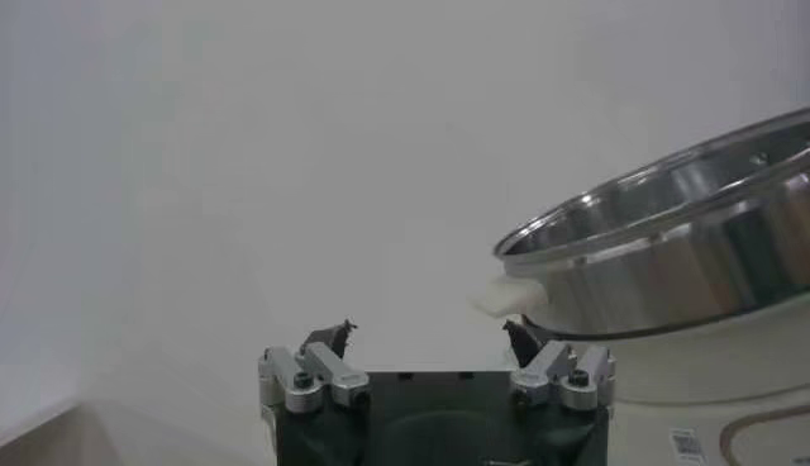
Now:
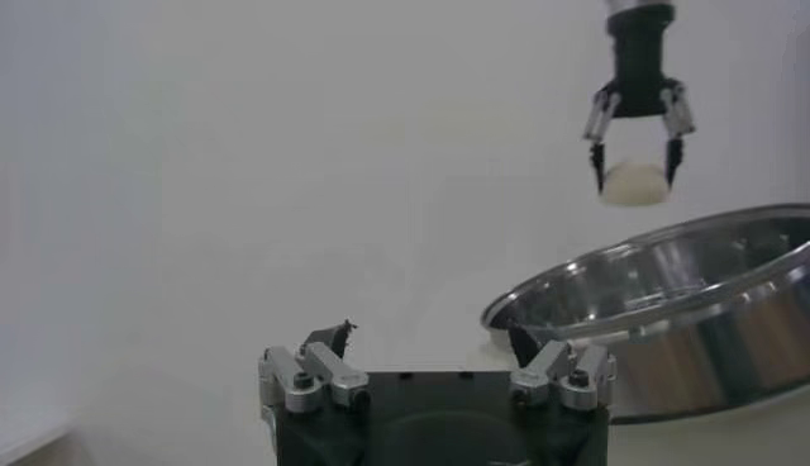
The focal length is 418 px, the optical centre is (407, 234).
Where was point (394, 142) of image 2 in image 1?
[392, 88]
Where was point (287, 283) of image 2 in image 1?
[294, 239]
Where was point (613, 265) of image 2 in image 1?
[629, 193]
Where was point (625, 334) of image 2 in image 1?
[646, 242]
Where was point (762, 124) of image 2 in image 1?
[780, 45]
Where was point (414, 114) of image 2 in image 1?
[411, 57]
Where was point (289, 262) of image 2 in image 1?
[293, 219]
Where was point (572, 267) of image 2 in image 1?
[587, 199]
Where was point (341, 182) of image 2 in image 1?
[340, 134]
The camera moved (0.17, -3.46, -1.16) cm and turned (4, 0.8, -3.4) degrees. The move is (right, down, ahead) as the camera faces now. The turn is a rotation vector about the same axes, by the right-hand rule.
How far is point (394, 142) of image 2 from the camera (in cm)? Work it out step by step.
Match in image 1: (392, 88)
Lens distortion: small
With the camera's turn undone = (392, 88) rotated by (-4, -0.8, 3.4) degrees = (394, 119)
Parallax in y = 119 - 142 = -23 px
Pixels from centre = 119 - 234 = -115 px
Depth = (focal length × move down - pixels from centre × move ahead) / parallax = (418 × (-3.46) - (-115) × (-1.16)) / (-23) = (-1446.28 - 133.4) / (-23) = -1579.68 / (-23) = 68.7 cm
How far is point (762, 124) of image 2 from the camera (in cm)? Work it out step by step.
Match in image 1: (780, 45)
Lens distortion: small
With the camera's turn undone = (780, 45) rotated by (-4, -0.8, 3.4) degrees = (769, 102)
Parallax in y = 102 - 124 = -22 px
Pixels from centre = 102 - 234 = -132 px
Depth = (focal length × move down - pixels from centre × move ahead) / parallax = (418 × (-3.46) - (-132) × (-1.16)) / (-22) = (-1446.28 - 153.12) / (-22) = -1599.4 / (-22) = 72.7 cm
